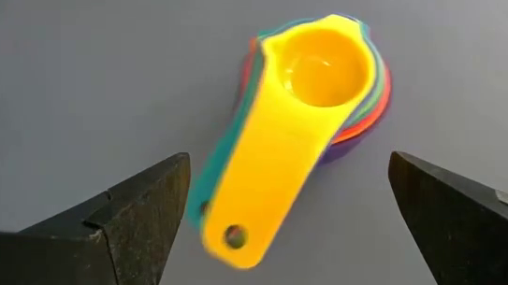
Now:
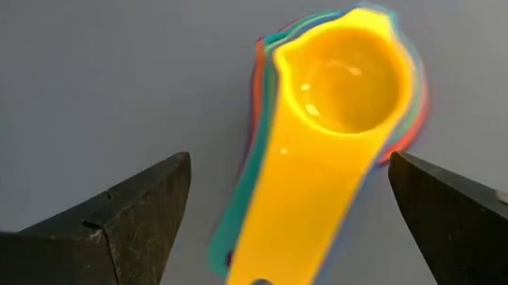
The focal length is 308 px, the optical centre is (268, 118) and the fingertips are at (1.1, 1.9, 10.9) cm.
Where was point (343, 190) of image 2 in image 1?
[312, 151]
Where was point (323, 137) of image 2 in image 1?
[297, 108]
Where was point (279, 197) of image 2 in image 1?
[256, 153]
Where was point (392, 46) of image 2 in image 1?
[358, 44]
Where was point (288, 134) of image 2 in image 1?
[269, 102]
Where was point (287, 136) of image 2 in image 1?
[268, 105]
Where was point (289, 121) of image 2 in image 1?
[271, 93]
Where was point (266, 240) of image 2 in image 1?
[241, 188]
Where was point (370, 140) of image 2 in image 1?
[336, 113]
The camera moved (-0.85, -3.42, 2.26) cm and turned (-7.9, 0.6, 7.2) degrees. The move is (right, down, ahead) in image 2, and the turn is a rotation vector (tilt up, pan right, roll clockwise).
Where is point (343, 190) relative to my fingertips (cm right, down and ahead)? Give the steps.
In image 1: (312, 151)
Lens distortion: small
Corrected for the turn = (312, 151) rotated by (7.9, -0.6, -7.2) degrees = (310, 103)
Parallax in y = 103 - 190 = -87 px
Pixels from centre = 103 - 118 = -15 px
Depth = (focal length * move down - pixels from centre * move ahead) / parallax = (308 * (-3.42) - (-15) * 2.26) / (-87) = (-1053.36 - (-33.9)) / (-87) = -1019.46 / (-87) = 11.7 cm
Right of the camera = (x - centre x) * depth / focal length = (343 - 268) * 11.7 / 308 = 2.8 cm
Down from the camera = (y - centre y) * depth / focal length = (190 - 118) * 11.7 / 308 = 2.7 cm
Offset = (right, down, depth) - fingertips = (2.8, 2.7, 11.7) - (1.1, 1.9, 10.9) = (1.7, 0.8, 0.8) cm
Between the fingers? maybe
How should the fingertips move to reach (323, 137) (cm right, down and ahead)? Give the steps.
In image 1: (297, 108)
Lens distortion: small
Corrected for the turn = (297, 108) rotated by (7.9, -0.6, -7.2) degrees = (290, 62)
Parallax in y = 62 - 137 = -75 px
Pixels from centre = 62 - 118 = -56 px
Depth = (focal length * move down - pixels from centre * move ahead) / parallax = (308 * (-3.42) - (-56) * 2.26) / (-75) = (-1053.36 - (-126.56)) / (-75) = -926.8 / (-75) = 12.4 cm
Right of the camera = (x - centre x) * depth / focal length = (323 - 268) * 12.4 / 308 = 2.2 cm
Down from the camera = (y - centre y) * depth / focal length = (137 - 118) * 12.4 / 308 = 0.8 cm
Offset = (right, down, depth) - fingertips = (2.2, 0.8, 12.4) - (1.1, 1.9, 10.9) = (1.1, -1.1, 1.5) cm
Between the fingers? no
